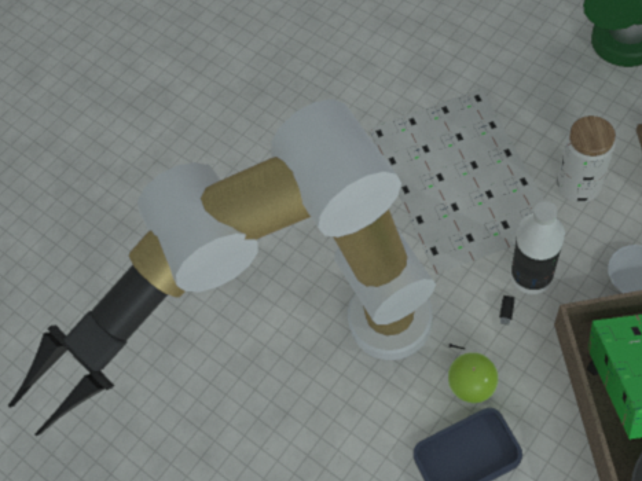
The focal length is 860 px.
(1) is the jar at x=586, y=158 more distant from the lens than the surface at x=28, y=13
Reply YES or NO.
Solution: NO
(2) is the tray at x=468, y=455 more distant from the lens than the surface at x=29, y=307
Reply YES or NO.
Solution: NO
(3) From this vantage point, how far off is the bowl at x=638, y=268? (Unit: cm)
Solution: around 129 cm
(4) Determine whether the surface at x=514, y=162 is positioned at a distance of less than 200 cm from the camera. Reply YES or NO.
Solution: YES
